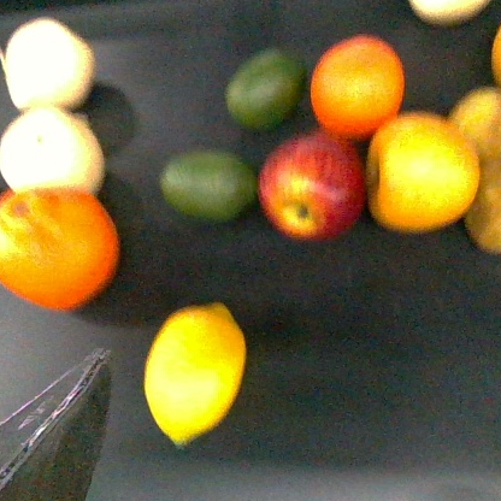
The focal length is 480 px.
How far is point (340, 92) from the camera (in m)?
0.38
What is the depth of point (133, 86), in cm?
50.8
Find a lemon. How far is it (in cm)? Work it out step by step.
Pixel: (195, 370)
Edge pixels: (149, 351), (238, 392)
Size in the image = √((238 − 149)² + (392 − 351)²) = 98 px
Actual size ≈ 6.7 cm
Distance from the camera = focal length × actual size / size in the image = 480 × 6.7 / 98 = 32.8 cm
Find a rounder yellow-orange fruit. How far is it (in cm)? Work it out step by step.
Pixel: (422, 171)
Edge pixels: (423, 112), (423, 231)
Size in the image = 231 − 112 = 119 px
Actual size ≈ 8.9 cm
Distance from the camera = focal length × actual size / size in the image = 480 × 8.9 / 119 = 35.9 cm
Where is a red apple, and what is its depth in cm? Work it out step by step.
Pixel: (313, 183)
Edge pixels: (258, 191), (363, 181)
Size in the image = √((363 − 258)² + (191 − 181)²) = 105 px
Actual size ≈ 7.9 cm
Distance from the camera = focal length × actual size / size in the image = 480 × 7.9 / 105 = 36.1 cm
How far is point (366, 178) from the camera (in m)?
0.37
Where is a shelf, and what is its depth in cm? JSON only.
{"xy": [387, 365], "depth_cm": 34.5}
